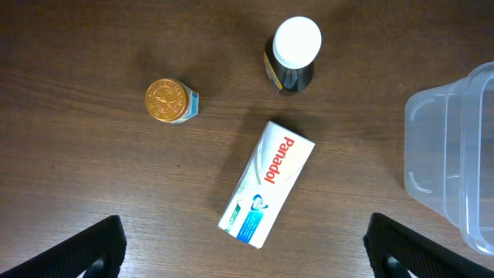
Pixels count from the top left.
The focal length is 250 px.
Q: If the small gold-lidded jar near 172,100 is to end up where the white cap near 297,35 is now, must it go left or right in the camera view?
A: right
Q: Using screen coordinates where y increases downward, is the dy needed to move a cursor from the white cap near 297,35 to the small gold-lidded jar near 172,100 positive or negative?
A: positive
Q: If a robot correctly reported which side of the white cap near 297,35 the small gold-lidded jar near 172,100 is on, what did it report, left or right?
A: left
